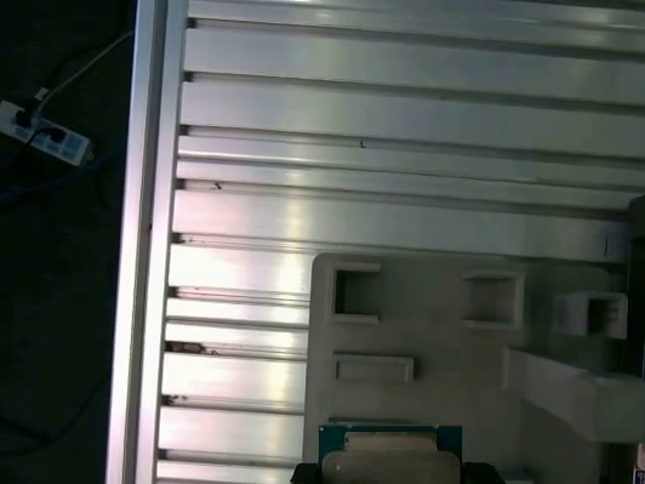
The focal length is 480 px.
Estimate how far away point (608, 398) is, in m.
0.208
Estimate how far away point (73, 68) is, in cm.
117.0
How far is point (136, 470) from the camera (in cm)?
35.0
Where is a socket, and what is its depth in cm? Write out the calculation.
Position in the image: (75, 148)
Edges: (36, 149), (49, 121)
Size in pixels = √((49 - 36)² + (149 - 121)²) = 31 px
True size ≈ 7.3 cm
Depth = focal length × true size / size in pixels = 480 × 7.3 / 31 = 113.0 cm
